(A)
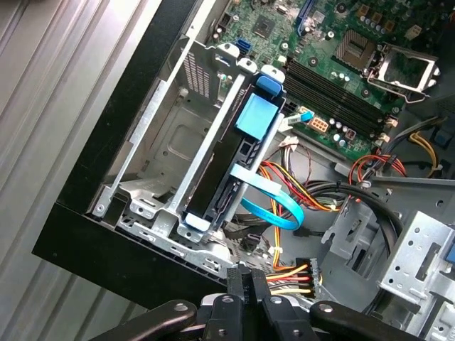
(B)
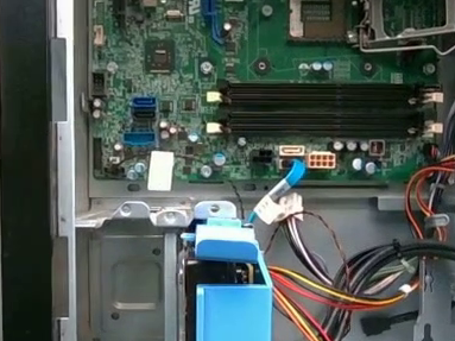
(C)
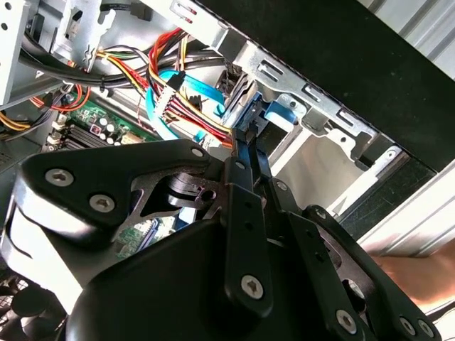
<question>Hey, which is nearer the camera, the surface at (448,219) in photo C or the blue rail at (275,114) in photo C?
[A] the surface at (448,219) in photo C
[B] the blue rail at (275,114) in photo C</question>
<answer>B</answer>
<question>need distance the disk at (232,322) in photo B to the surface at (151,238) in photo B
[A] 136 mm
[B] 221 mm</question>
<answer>B</answer>
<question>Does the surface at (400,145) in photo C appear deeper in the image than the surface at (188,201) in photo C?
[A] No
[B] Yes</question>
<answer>B</answer>
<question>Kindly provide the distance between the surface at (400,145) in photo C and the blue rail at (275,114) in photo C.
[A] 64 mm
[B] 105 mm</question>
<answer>A</answer>
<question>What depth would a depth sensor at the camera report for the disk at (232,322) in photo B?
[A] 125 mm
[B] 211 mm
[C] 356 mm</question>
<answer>A</answer>
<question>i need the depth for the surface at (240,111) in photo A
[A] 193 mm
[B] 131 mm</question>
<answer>A</answer>
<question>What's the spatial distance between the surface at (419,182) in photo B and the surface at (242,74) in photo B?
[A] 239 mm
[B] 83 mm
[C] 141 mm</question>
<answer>C</answer>
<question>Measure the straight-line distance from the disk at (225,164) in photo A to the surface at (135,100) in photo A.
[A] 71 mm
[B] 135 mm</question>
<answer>A</answer>
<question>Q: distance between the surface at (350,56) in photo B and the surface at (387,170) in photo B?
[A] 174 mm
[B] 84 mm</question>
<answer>B</answer>
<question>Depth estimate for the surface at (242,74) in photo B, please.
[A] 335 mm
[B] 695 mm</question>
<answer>A</answer>
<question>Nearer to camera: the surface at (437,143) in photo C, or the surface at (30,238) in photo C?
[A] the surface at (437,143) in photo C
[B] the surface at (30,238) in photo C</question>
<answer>B</answer>
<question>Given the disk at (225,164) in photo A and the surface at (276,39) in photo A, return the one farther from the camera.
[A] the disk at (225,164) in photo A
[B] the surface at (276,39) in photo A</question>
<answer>B</answer>
